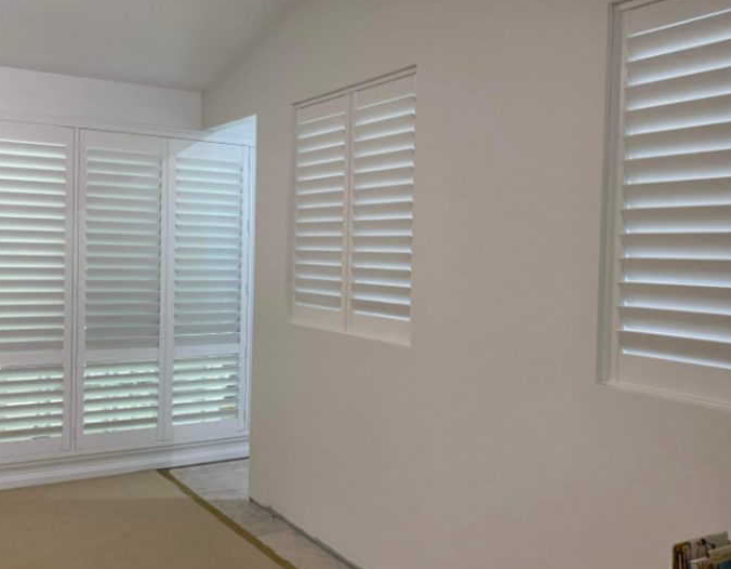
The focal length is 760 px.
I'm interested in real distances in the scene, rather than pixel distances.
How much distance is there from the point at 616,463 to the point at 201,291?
3029 mm

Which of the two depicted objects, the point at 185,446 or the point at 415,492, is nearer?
the point at 415,492

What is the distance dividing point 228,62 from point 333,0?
106cm

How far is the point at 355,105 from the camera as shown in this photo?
124 inches

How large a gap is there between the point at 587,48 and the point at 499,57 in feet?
1.19

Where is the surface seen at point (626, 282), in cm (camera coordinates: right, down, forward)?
(70, 0, 201)

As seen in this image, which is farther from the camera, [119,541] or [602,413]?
[119,541]

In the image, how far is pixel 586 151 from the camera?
2.09m

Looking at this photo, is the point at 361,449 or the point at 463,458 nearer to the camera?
the point at 463,458

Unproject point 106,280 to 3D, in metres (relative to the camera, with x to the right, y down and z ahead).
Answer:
(-1.43, -0.02, 4.26)

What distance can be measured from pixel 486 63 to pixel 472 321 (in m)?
0.84

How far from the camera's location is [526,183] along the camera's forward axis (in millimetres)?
2286

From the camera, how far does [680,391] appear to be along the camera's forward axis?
1.89 meters

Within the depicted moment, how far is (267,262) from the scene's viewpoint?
377 centimetres

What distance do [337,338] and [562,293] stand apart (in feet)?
4.21

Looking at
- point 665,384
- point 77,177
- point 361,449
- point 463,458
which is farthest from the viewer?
point 77,177

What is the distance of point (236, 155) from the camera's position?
15.1ft

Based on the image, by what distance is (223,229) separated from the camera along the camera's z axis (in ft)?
15.0

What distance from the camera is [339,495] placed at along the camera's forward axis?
10.6ft

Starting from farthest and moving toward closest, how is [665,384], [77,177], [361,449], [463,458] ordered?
1. [77,177]
2. [361,449]
3. [463,458]
4. [665,384]

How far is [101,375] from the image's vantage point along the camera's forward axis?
4.26m

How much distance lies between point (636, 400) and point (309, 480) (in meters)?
1.86

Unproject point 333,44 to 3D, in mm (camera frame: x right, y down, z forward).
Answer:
(-137, -1027, 3231)
